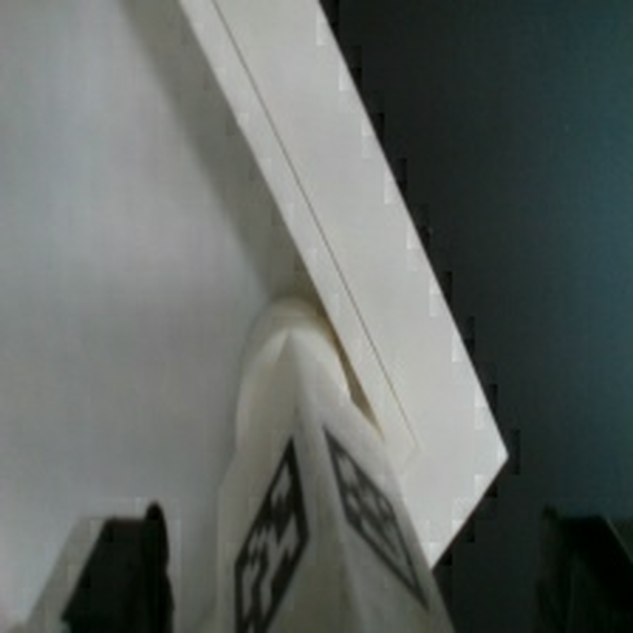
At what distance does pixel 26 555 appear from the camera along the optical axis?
0.490 feet

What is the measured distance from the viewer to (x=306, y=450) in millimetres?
83

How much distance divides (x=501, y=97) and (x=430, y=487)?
77 millimetres

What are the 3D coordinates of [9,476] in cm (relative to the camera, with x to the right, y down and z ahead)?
(-10.2, 3.0, 14.6)

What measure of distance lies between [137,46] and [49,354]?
0.062 m

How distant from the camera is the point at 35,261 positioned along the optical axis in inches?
5.49

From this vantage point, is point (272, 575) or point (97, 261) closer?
point (272, 575)

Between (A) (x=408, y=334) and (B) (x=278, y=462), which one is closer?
(B) (x=278, y=462)

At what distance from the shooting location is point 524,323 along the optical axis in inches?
6.33

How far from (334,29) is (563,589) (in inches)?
4.25

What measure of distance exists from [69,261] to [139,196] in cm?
2.5

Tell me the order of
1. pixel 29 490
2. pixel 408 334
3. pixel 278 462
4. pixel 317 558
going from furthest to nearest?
pixel 29 490 > pixel 408 334 > pixel 278 462 > pixel 317 558

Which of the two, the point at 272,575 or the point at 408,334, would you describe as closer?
the point at 272,575

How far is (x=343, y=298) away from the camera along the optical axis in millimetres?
123

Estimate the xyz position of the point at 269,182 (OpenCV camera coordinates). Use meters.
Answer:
(-0.013, -0.019, 0.117)

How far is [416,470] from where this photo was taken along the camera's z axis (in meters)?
0.131

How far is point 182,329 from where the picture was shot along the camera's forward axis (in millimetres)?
146

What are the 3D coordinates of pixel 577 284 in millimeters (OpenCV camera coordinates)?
(92, -6, 161)

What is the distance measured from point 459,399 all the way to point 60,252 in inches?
4.90

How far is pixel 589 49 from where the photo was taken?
152mm

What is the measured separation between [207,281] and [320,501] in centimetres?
8.4

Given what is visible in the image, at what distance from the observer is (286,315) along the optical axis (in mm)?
137

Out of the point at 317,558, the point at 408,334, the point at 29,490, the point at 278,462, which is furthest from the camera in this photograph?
the point at 29,490
